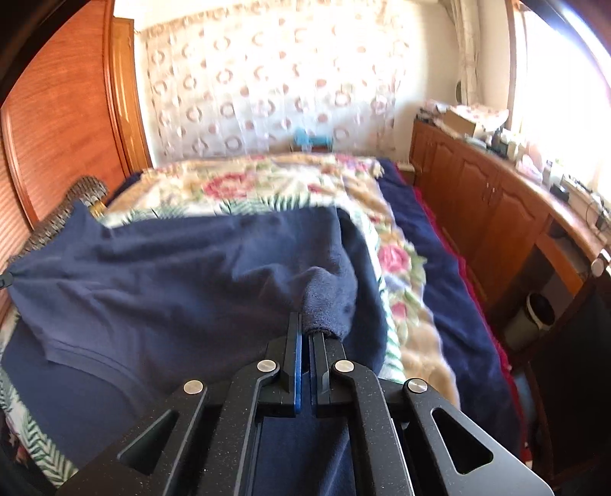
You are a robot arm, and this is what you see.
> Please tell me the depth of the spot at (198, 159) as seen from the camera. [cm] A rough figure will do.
Somewhere near 185 cm.
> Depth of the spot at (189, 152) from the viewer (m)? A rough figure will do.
The depth is 1.80 m.
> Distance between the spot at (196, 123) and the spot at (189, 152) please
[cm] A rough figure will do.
It comes to 29 cm.
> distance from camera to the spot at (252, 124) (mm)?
Maybe 1675 mm.
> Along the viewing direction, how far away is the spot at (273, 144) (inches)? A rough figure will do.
71 in, roughly.
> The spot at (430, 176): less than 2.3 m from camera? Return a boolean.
True
